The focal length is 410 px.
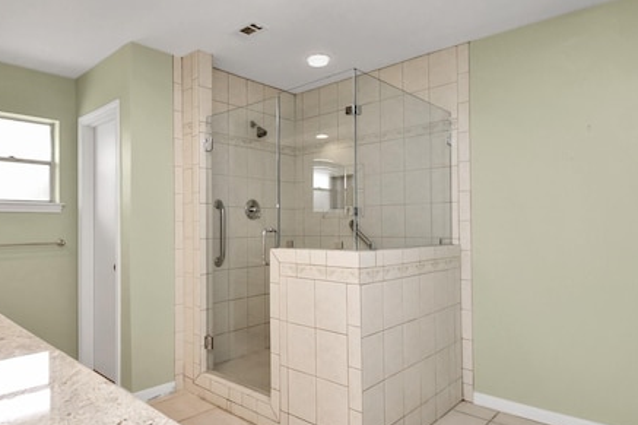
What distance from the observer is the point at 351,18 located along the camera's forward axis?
246 cm

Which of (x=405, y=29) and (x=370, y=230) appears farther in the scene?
(x=405, y=29)

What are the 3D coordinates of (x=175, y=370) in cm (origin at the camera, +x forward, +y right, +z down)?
(281, -102, 111)

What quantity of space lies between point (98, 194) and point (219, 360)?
1613 millimetres

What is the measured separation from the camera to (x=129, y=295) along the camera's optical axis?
102 inches

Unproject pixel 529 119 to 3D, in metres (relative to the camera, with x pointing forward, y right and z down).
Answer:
(2.61, 1.25, -0.56)

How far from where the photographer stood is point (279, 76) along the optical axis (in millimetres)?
3353

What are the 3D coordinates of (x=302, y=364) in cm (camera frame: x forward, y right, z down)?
(216, -9, 80)

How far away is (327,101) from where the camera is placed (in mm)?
2446

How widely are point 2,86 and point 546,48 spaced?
11.9 feet

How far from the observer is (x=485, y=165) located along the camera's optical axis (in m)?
2.75

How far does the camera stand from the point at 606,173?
2380 mm

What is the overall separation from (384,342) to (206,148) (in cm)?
170

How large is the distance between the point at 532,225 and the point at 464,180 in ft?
1.59

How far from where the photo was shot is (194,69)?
281 centimetres

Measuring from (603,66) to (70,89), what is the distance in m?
3.63

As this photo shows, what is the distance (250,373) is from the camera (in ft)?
8.82

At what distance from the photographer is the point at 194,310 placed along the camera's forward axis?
2.81 metres

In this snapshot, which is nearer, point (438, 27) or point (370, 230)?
point (370, 230)

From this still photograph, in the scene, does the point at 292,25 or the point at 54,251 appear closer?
the point at 292,25

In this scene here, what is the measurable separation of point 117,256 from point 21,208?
88cm
